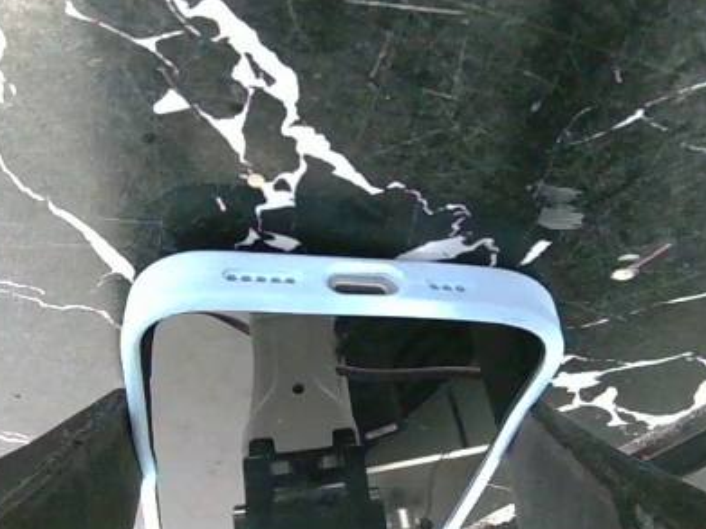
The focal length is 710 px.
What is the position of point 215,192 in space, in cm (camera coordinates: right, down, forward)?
(-2.1, -1.1, 10.9)

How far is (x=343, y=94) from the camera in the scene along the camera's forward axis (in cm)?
9.7

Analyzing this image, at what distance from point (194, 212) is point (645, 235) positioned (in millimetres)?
73

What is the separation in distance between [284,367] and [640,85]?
70 mm

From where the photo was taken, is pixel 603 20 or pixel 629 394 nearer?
pixel 603 20

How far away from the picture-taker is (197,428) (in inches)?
5.18

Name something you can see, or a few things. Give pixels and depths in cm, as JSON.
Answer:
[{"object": "phone", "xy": [206, 426], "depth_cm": 13.2}, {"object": "tabletop", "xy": [44, 100], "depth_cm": 9.7}]

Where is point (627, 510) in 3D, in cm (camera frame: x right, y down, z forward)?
(3.4, 3.0, 8.5)

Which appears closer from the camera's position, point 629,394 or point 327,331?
point 327,331

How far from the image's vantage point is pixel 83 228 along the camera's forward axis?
0.11 m

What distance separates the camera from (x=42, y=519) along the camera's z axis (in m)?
0.09

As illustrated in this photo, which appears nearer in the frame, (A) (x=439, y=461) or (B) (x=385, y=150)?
(B) (x=385, y=150)

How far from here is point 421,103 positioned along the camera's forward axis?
9.8cm

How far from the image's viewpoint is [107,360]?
140 mm

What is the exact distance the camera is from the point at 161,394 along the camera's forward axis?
124 mm

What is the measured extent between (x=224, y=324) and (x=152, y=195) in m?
0.02

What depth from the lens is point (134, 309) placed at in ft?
0.37
